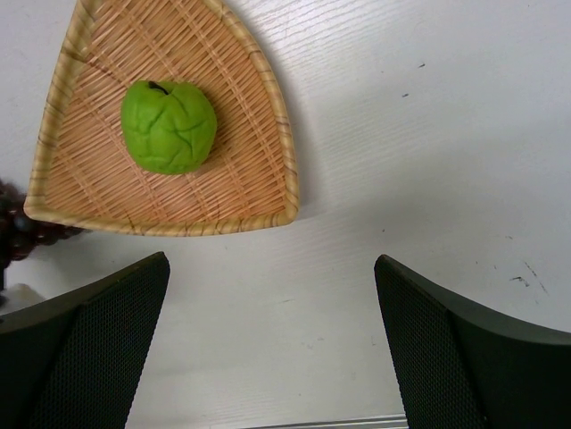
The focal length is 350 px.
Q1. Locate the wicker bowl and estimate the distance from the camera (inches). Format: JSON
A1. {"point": [243, 154], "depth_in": 11.2}

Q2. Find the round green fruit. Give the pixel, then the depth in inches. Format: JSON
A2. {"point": [169, 125], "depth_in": 9.2}

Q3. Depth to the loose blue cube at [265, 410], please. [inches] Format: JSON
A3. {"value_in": null}

